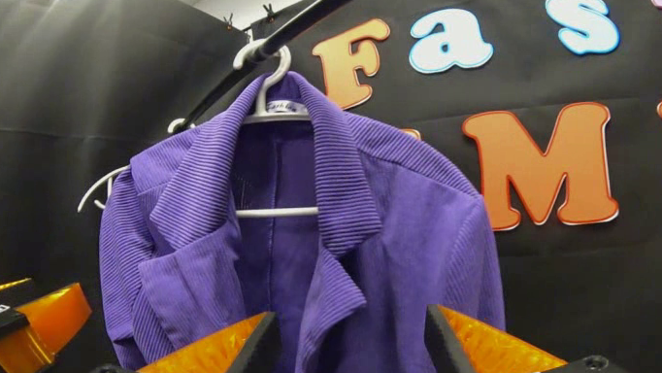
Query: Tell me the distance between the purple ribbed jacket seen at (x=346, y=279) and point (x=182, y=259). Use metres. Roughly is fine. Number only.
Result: 0.15
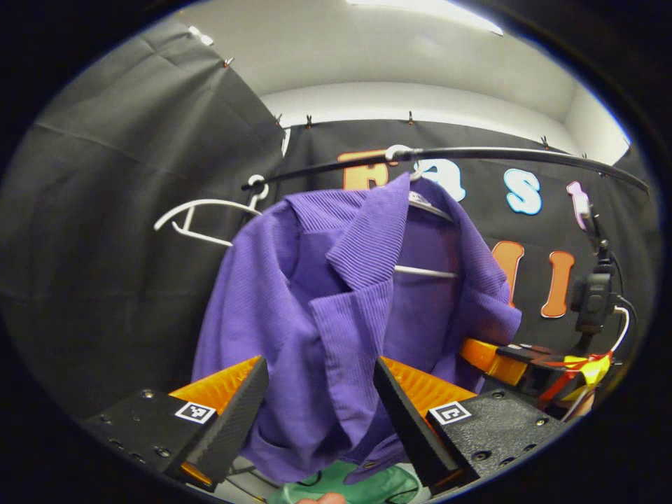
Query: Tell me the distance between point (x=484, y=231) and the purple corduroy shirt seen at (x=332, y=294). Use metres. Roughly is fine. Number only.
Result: 0.70
